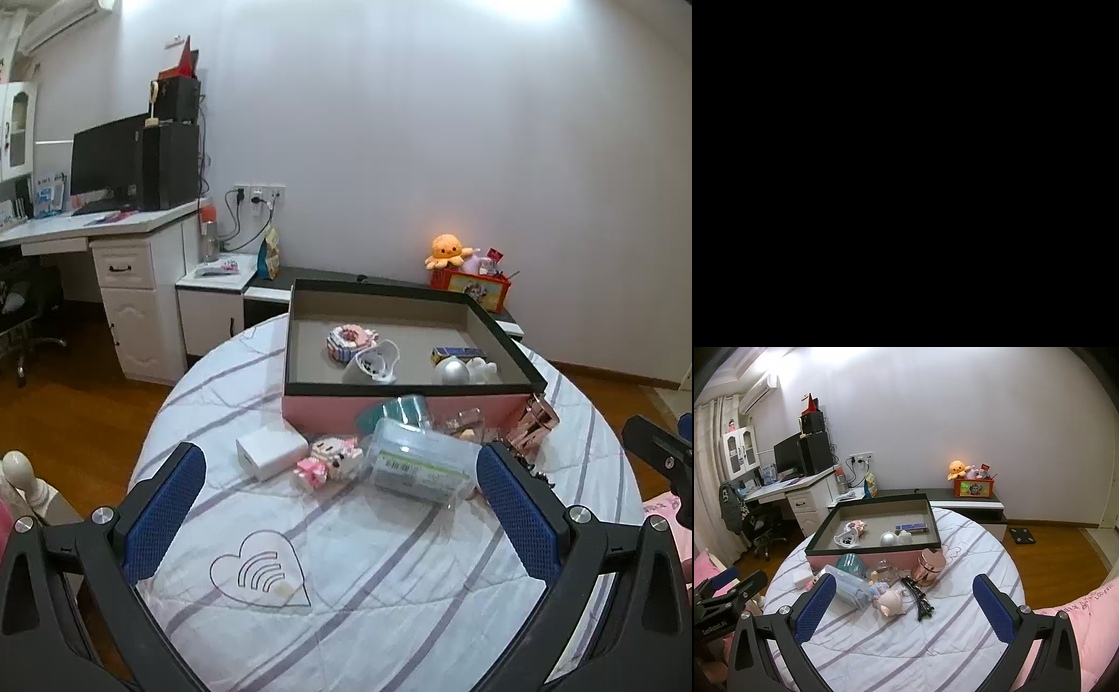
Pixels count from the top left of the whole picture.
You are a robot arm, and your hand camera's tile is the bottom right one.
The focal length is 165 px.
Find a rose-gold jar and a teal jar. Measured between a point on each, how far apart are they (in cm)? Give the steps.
Rose-gold jar: at (929, 566), depth ≈ 24.8 cm
Teal jar: at (851, 562), depth ≈ 27.6 cm
Difference in the image plane ≈ 13.3 cm
Depth difference = 27.6 - 24.8 = 2.8 cm
Straight-line distance = √(difference in the image plane² + depth difference²) = √(13.3² + 2.8²) = 13.6 cm
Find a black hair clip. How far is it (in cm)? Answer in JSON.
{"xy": [919, 599], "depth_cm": 24.5}
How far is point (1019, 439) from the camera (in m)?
1.051
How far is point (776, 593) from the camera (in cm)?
26.3
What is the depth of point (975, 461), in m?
1.276
